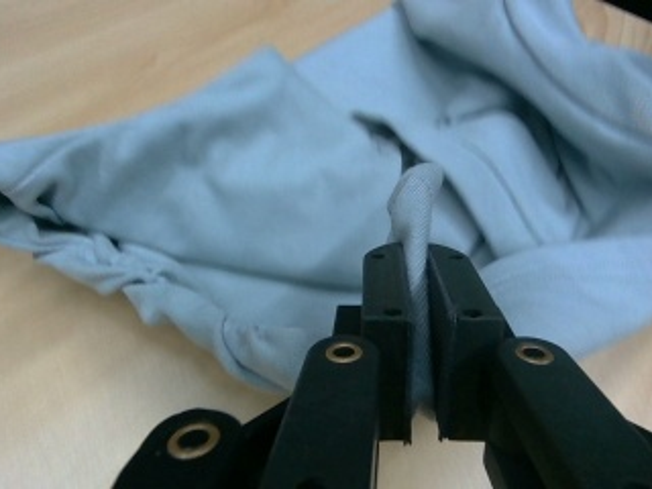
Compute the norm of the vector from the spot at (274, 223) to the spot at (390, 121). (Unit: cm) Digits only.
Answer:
8.2
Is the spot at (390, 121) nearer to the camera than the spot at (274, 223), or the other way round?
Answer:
spot at (274, 223)
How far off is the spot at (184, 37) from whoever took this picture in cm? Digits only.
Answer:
27.3
